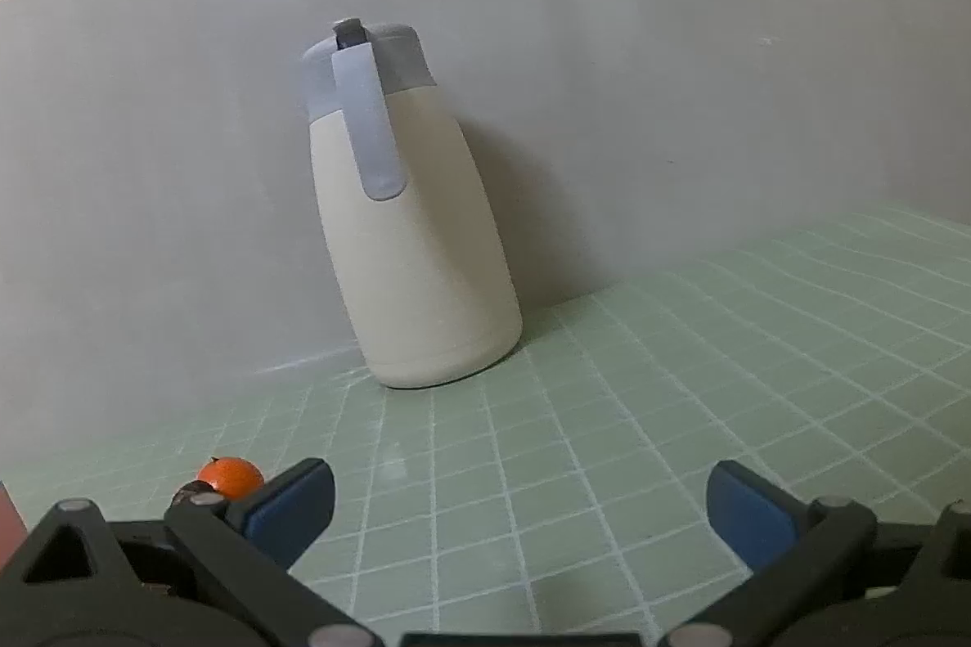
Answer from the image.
### From this photo, how wide is the white thermos jug at 416,256? [mm] Reply in plain English.
Looks like 116 mm.

### Find the distance between the small orange fruit at 235,477 and the camera. [mm] Reply in plain English.
The depth is 294 mm.

### Q: distance between the white thermos jug at 416,256 and the small orange fruit at 235,477? [mm] Reply in plain English.
I'd say 186 mm.

### Depth to the white thermos jug at 416,256, please. [mm] Reply in plain English.
400 mm, roughly.

